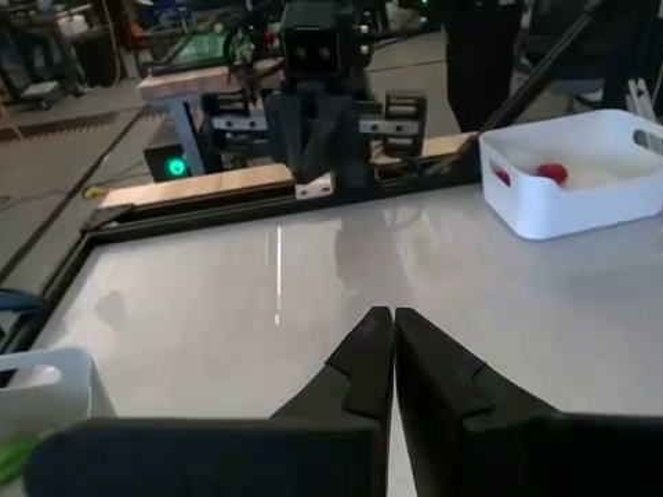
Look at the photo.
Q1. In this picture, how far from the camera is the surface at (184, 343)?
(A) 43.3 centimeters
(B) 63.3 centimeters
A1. A

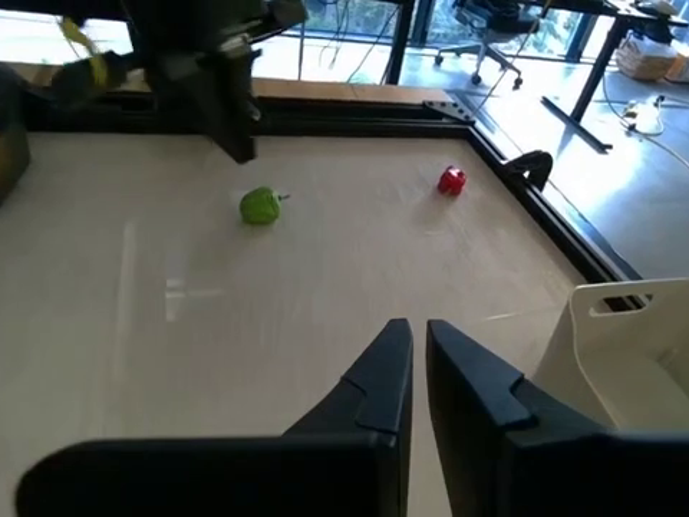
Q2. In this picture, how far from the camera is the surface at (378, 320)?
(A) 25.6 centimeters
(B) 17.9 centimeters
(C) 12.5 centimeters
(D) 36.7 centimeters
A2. D

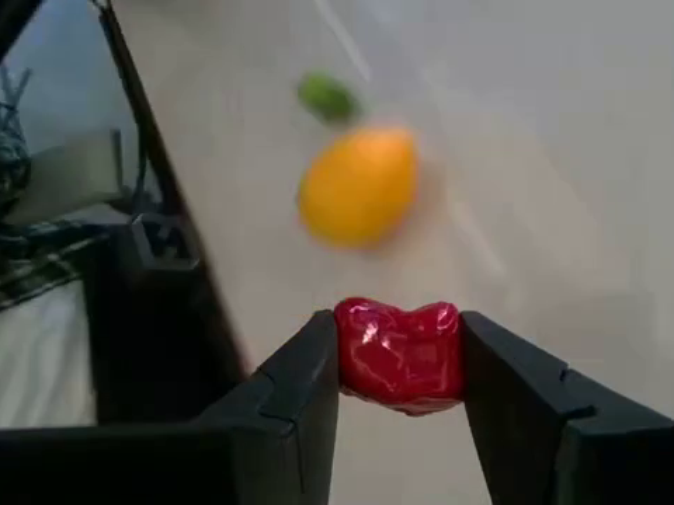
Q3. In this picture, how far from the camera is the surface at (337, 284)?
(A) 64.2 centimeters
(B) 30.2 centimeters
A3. B

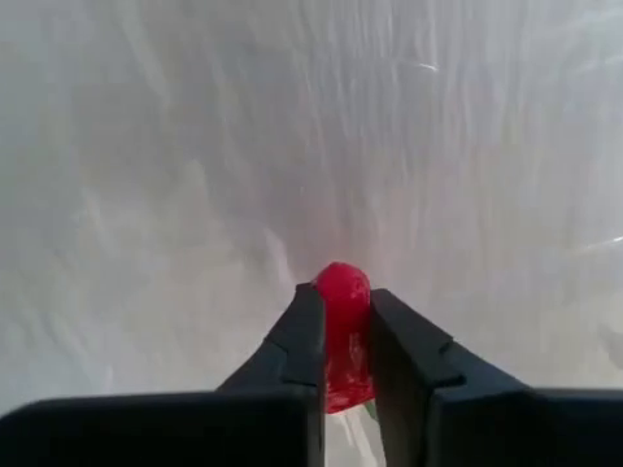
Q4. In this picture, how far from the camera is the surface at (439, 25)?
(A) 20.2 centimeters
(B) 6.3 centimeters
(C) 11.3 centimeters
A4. C

